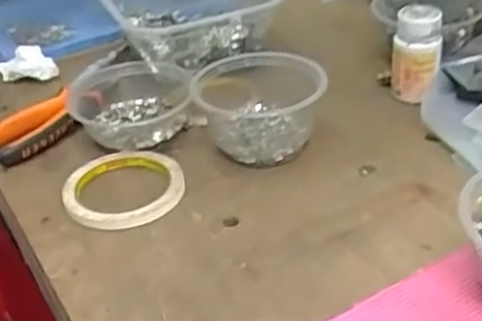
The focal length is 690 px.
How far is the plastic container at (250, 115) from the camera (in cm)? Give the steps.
Endpoints: (190, 87), (327, 87)
Physical size ≈ 12.3 cm
Apparent size = 327 - 190 = 137 px
Depth = focal length × physical size / apparent size = 690 × 12.3 / 137 = 61.9 cm
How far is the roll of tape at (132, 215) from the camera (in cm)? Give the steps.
Endpoints: (61, 201), (184, 176)
Physical size ≈ 10.4 cm
Apparent size = √((184 - 61)² + (201 - 176)²) = 126 px
Depth = focal length × physical size / apparent size = 690 × 10.4 / 126 = 57.0 cm
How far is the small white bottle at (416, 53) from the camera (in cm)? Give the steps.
Endpoints: (420, 4), (413, 104)
Physical size ≈ 9.6 cm
Apparent size = √((420 - 413)² + (104 - 4)²) = 100 px
Depth = focal length × physical size / apparent size = 690 × 9.6 / 100 = 66.2 cm
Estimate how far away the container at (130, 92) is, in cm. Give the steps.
Endpoints: (66, 102), (190, 102)
Physical size ≈ 11.7 cm
Apparent size = 190 - 66 = 124 px
Depth = focal length × physical size / apparent size = 690 × 11.7 / 124 = 65.1 cm
